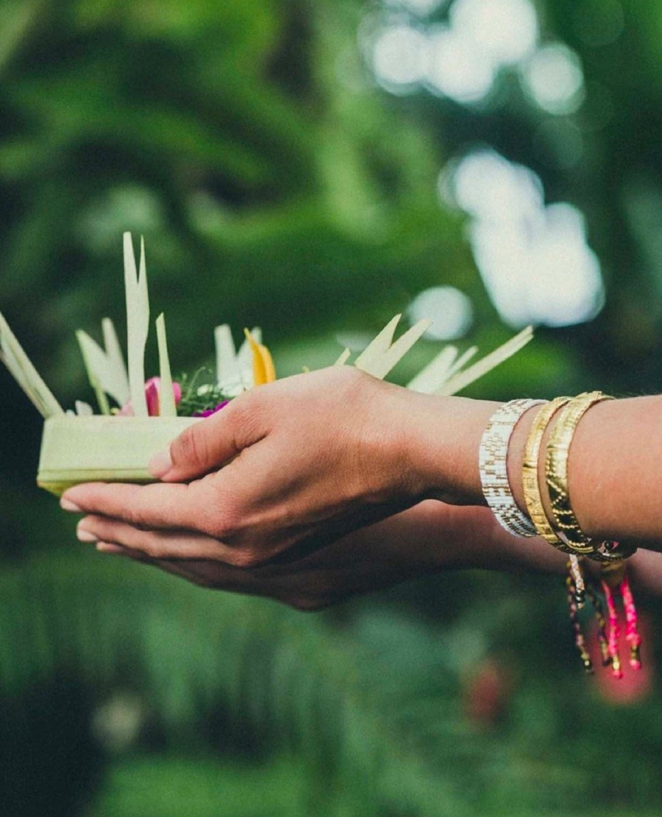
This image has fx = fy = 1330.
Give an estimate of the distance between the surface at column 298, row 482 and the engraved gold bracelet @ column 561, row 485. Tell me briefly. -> Close to 131 millimetres.
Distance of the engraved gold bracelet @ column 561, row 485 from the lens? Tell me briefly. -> 590 millimetres.
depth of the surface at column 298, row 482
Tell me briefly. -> About 648 millimetres from the camera.
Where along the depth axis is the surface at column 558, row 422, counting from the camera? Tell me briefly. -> About 600 millimetres.
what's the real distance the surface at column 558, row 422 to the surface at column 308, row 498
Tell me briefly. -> It comes to 132 millimetres.
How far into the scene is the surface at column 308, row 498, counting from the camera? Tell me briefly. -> 655 millimetres from the camera.
